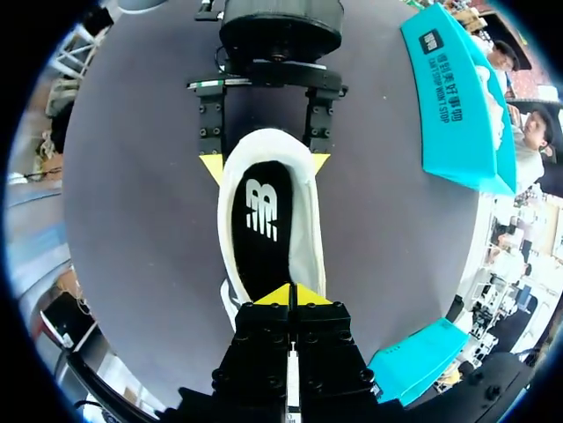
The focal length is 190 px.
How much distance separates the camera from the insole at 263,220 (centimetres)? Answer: 17.3
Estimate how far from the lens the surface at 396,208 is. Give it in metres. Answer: 0.253
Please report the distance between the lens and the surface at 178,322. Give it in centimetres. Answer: 20.9
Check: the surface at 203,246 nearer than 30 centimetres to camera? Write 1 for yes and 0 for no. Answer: 1
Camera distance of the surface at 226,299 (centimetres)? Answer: 20.1
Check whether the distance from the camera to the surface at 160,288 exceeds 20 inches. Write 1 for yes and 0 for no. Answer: 0
